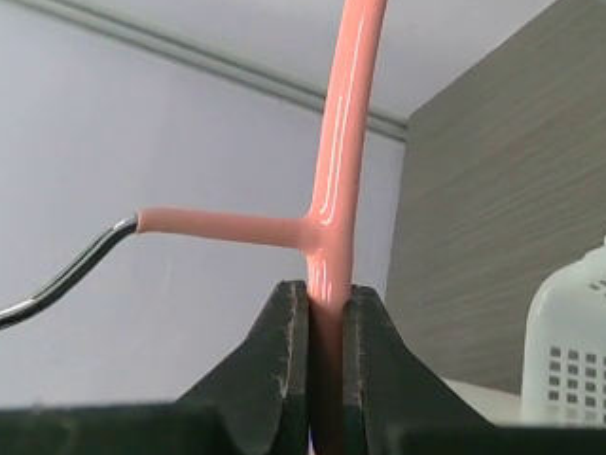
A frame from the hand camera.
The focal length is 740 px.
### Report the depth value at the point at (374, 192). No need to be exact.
~110 centimetres.

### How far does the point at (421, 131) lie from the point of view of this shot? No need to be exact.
~107 centimetres.

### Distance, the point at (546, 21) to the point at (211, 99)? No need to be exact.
~46 centimetres.

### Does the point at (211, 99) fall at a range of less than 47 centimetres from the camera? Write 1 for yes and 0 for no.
0

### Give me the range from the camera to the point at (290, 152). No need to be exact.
~107 centimetres.

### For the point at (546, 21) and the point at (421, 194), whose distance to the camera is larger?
The point at (421, 194).

